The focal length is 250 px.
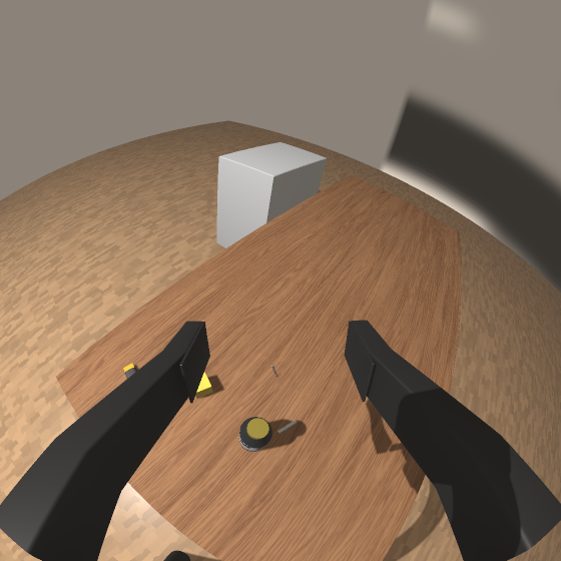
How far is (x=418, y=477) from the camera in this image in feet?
1.12

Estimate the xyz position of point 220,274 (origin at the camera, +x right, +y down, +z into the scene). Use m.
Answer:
(-0.157, -0.015, 0.647)

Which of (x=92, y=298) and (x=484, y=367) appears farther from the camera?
(x=484, y=367)

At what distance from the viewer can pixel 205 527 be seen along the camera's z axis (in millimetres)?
251

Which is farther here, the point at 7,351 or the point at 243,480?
the point at 7,351

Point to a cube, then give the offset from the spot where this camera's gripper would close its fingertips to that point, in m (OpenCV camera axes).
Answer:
[203,387], offset (-0.135, 0.162, 0.289)

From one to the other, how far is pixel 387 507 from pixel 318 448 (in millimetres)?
195

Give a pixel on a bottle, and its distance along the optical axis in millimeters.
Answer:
[254,434], 293 millimeters

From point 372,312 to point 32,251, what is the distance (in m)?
2.53

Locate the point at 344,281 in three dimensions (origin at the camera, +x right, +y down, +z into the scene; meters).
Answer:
(0.184, 0.001, 0.708)

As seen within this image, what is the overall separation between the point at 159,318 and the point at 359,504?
1.863 feet

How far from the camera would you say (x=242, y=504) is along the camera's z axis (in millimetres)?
294

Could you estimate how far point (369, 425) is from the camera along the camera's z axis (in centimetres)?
42.4

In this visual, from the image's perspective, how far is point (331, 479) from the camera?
34.2cm

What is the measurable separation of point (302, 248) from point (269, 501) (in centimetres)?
67.4

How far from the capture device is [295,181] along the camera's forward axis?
55.64 inches

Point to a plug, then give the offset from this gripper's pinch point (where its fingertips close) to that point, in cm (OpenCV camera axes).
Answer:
[129,370], offset (-29.7, 14.9, 29.6)

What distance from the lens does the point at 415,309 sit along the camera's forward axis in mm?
675

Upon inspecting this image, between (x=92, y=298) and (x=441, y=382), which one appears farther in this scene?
(x=92, y=298)

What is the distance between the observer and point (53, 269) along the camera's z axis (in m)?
1.33
